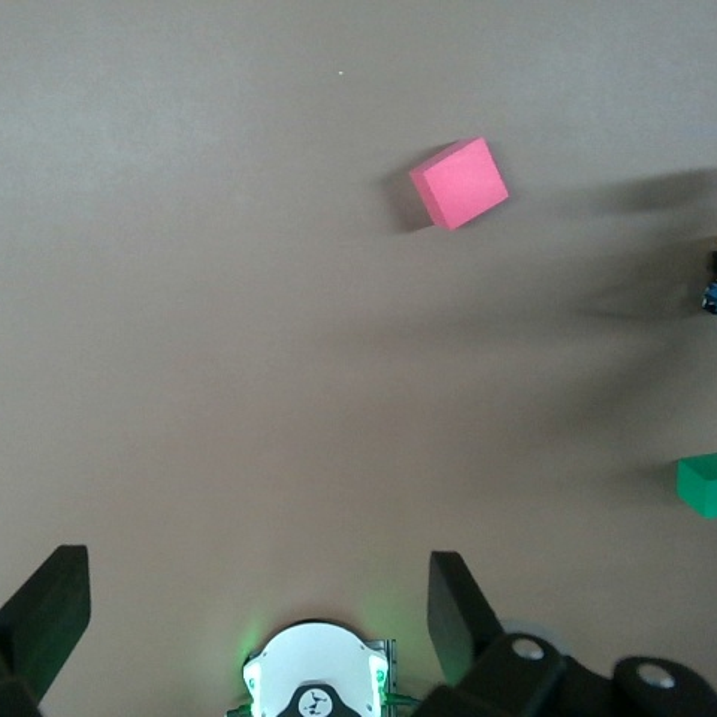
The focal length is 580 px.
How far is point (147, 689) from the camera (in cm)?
77.2
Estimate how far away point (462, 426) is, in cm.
65.4
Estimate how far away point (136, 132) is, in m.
0.55
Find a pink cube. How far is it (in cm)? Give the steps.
Location: (459, 182)
Edges: (444, 150), (476, 215)
Apparent size = sqrt((476 - 444)**2 + (215 - 150)**2) = 72 px
Real size ~ 6.5 cm
Distance from the camera = focal length * real size / apparent size = 580 * 6.5 / 72 = 52.4 cm
